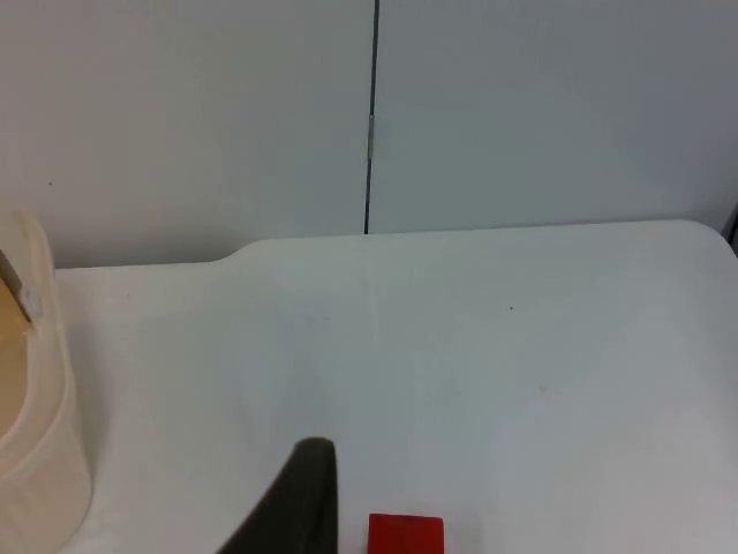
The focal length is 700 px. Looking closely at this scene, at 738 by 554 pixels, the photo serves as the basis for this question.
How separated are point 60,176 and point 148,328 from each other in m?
0.151

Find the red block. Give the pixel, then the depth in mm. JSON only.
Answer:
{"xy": [406, 536], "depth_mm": 454}

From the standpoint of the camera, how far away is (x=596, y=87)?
0.603 metres

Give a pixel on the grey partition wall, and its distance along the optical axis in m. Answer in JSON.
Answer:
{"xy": [370, 114], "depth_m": 0.598}

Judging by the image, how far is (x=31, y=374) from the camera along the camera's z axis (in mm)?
423

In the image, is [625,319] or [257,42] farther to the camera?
[625,319]

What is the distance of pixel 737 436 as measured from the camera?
569 millimetres

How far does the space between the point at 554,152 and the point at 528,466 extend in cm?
29.3

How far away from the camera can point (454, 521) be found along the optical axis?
1.677 ft

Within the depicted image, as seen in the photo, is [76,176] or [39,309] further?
[76,176]

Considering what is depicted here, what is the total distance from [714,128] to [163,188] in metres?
0.510

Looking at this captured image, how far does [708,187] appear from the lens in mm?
721

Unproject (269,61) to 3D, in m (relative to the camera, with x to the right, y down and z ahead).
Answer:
(-0.076, -0.182, 0.546)

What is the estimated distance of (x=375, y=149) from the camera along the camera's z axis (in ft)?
2.062

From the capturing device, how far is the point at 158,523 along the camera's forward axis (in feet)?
1.646

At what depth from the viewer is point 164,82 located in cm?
55.0

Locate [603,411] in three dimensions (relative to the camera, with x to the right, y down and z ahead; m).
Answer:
(0.194, 0.094, 0.582)

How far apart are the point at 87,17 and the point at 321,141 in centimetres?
20.3

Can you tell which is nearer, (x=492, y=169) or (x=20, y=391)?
(x=20, y=391)
